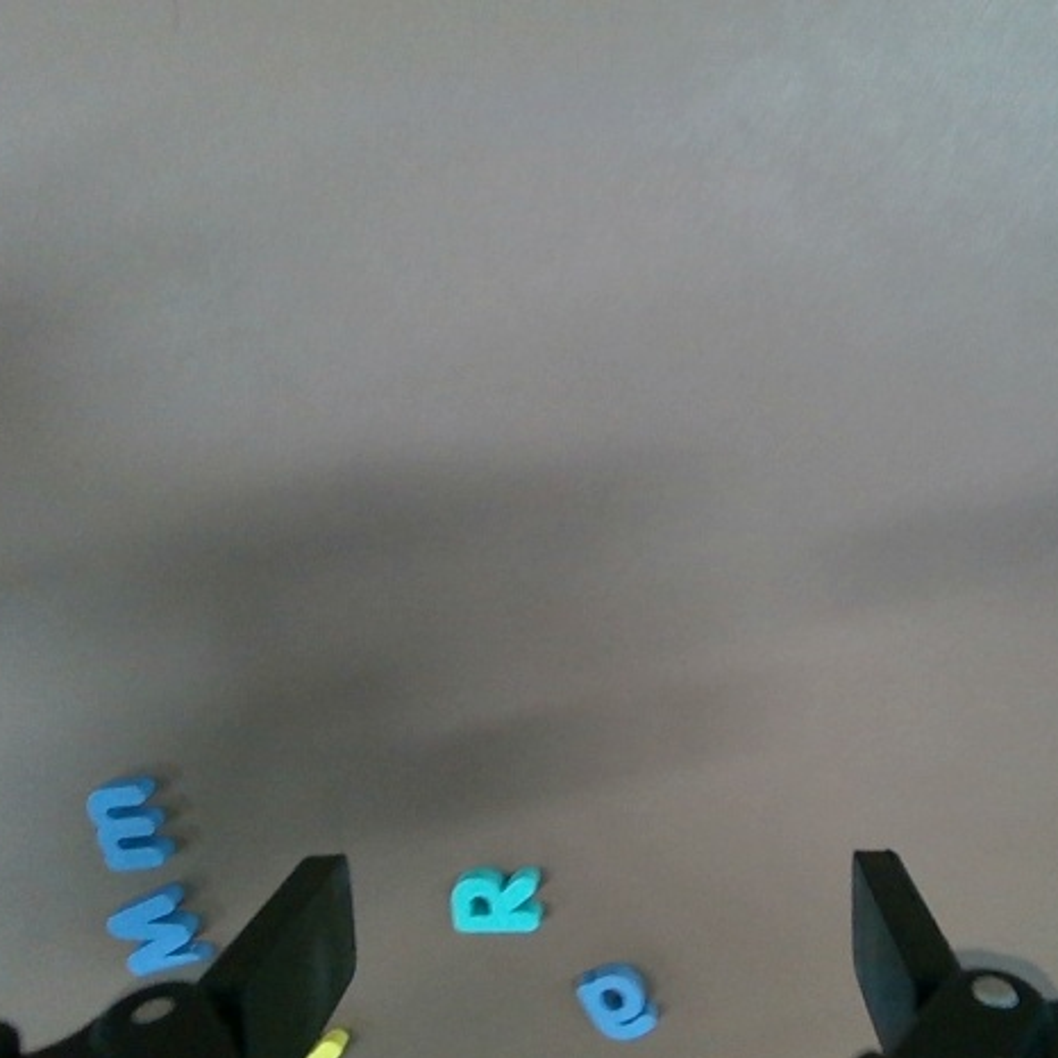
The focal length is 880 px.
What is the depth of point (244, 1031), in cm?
11.3
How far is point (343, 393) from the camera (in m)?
0.301
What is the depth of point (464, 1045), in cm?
37.2
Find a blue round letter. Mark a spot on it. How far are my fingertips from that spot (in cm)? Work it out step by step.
Where the fingertips would meet: at (603, 868), depth ≈ 16.4 cm
Blue round letter: at (616, 997), depth ≈ 36.3 cm
Forward = object depth − fingertip depth = 36.3 − 16.4 = 19.9 cm
Right of the fingertips ≈ -0.8 cm
Down from the fingertips ≈ 12.7 cm
Distance = √(forward² + right² + down²) = √(19.9² + (-0.8)² + 12.7²) = 23.6 cm
